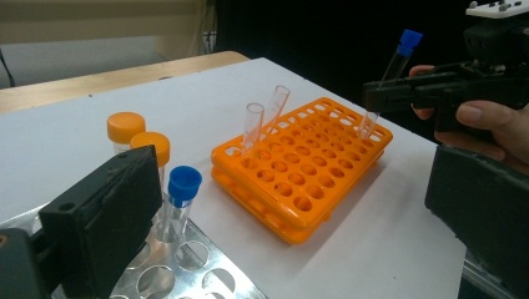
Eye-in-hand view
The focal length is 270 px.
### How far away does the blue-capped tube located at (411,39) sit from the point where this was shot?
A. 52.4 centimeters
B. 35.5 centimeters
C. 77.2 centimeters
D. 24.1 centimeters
D

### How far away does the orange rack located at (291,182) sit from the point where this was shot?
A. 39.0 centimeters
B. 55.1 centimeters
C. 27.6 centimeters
C

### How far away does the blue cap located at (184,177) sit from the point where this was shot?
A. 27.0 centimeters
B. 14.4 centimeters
B

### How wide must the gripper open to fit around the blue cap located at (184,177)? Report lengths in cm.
1.4 centimeters

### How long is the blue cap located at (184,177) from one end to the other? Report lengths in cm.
2.2 centimeters

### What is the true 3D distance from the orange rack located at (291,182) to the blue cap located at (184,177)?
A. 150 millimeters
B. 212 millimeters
A

